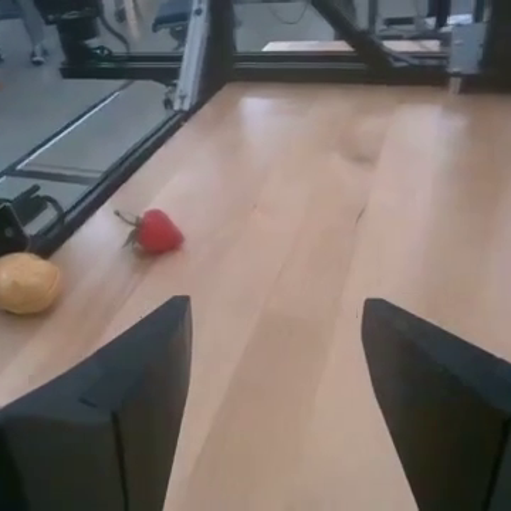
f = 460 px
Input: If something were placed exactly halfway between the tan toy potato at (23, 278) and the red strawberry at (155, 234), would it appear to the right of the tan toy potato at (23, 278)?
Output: Yes.
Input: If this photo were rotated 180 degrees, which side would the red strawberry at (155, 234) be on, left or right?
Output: Right.
